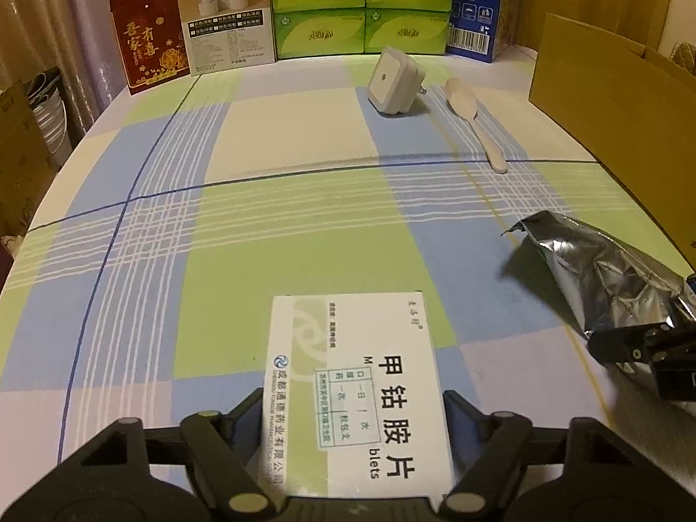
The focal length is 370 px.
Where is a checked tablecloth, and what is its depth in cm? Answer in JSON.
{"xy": [276, 224], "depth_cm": 24.4}
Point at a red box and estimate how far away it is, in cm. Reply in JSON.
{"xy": [149, 41], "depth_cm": 36.7}
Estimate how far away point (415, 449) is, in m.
0.126
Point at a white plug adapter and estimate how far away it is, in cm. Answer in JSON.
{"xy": [394, 82], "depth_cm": 30.8}
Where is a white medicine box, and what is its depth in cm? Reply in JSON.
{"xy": [365, 349], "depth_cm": 15.2}
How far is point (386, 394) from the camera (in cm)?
14.0
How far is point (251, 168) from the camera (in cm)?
28.4
